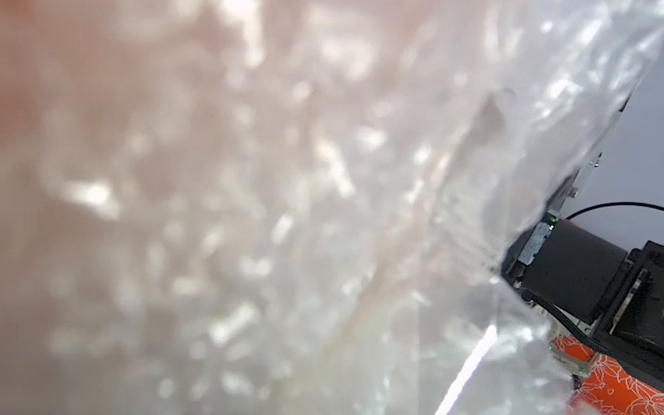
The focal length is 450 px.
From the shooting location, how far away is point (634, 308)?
386 mm

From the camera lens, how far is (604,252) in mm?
410

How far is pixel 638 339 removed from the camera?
377 mm

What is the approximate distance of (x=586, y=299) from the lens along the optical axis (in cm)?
40.0

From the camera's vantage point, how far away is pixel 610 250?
0.41 meters
